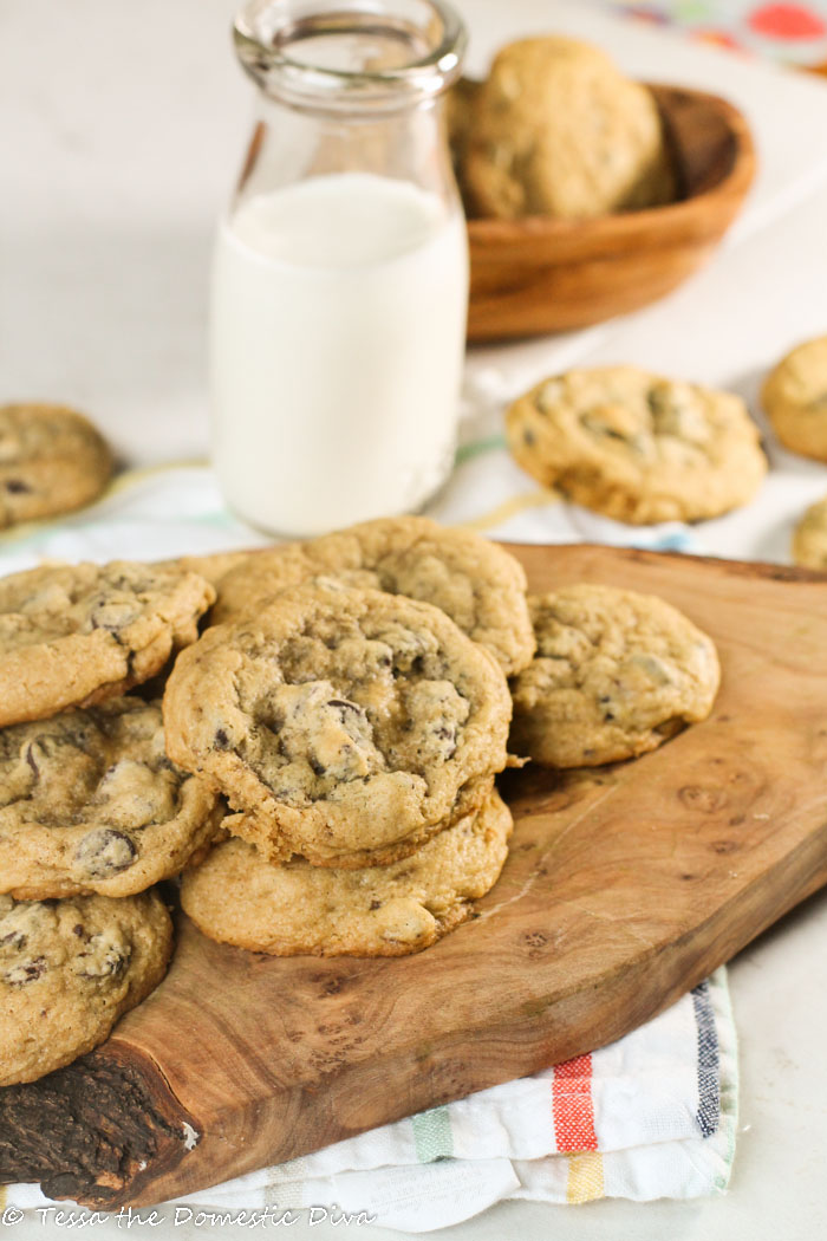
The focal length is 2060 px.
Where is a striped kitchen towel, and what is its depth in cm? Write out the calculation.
Location: (526, 1138)
Endpoints: (0, 1202), (734, 1089)
Size in pixels = sqrt((734 - 0)^2 + (1202 - 1089)^2) = 743 px
Actual size ≈ 16.8 cm
Distance = focal length * actual size / size in pixels = 2060 * 16.8 / 743 = 46.6 cm
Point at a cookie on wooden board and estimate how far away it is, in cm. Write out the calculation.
Location: (350, 894)
Endpoints: (191, 916), (501, 869)
Size in pixels = sqrt((501 - 191)^2 + (916 - 869)^2) = 314 px
Actual size ≈ 7.0 cm
Distance = focal length * actual size / size in pixels = 2060 * 7.0 / 314 = 45.9 cm
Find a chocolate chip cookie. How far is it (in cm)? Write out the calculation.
Location: (340, 720)
Endpoints: (164, 715), (506, 725)
Size in pixels = sqrt((506 - 164)^2 + (725 - 715)^2) = 342 px
Actual size ≈ 7.7 cm
Distance = focal length * actual size / size in pixels = 2060 * 7.7 / 342 = 46.4 cm
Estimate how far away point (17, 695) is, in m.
0.458
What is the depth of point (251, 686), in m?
0.465
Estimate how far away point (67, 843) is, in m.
0.448
